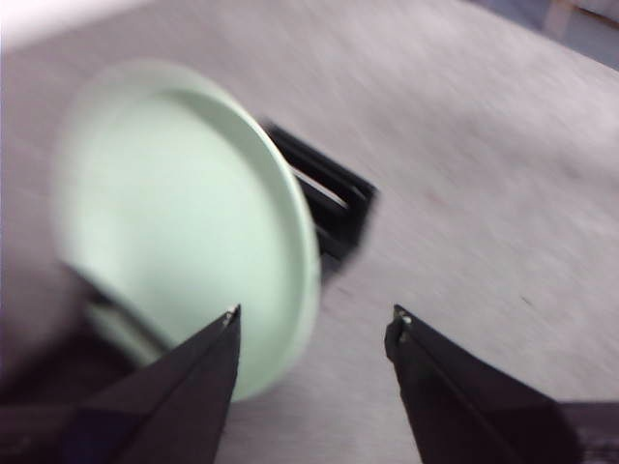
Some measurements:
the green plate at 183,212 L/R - Left.
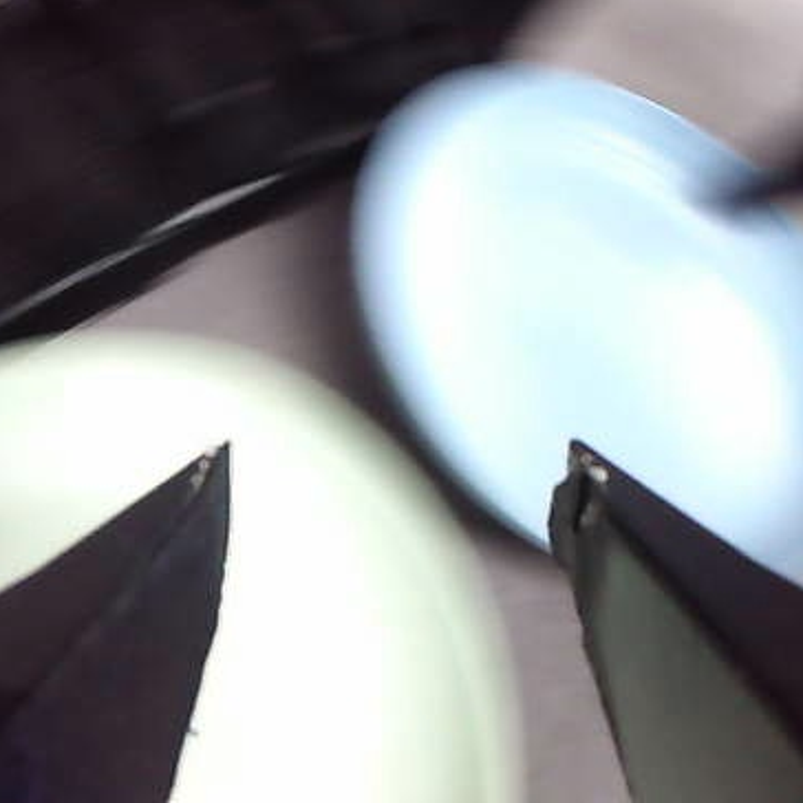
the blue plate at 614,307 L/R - Right.
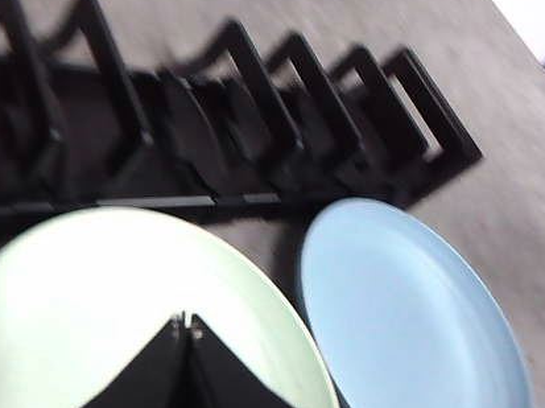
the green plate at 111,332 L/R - Left.
